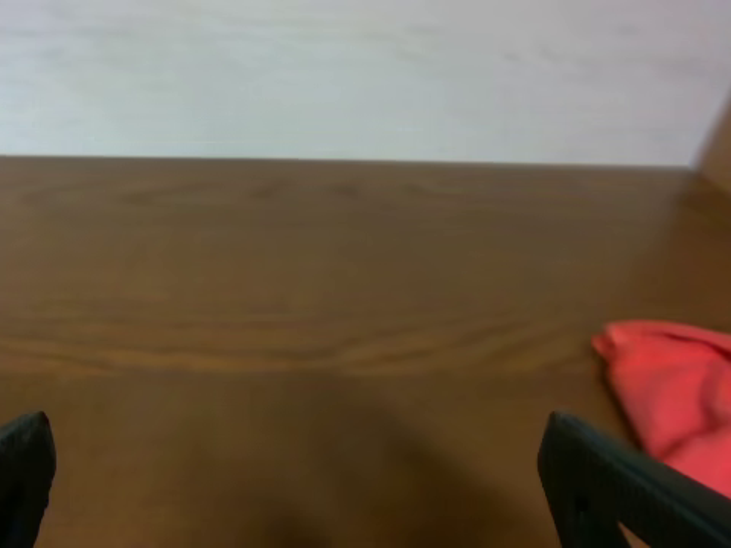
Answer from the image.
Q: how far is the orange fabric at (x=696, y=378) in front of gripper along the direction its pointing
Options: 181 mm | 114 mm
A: 181 mm
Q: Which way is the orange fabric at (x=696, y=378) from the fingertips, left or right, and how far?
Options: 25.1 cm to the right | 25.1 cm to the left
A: 25.1 cm to the right
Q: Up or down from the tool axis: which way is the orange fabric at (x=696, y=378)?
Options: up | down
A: down
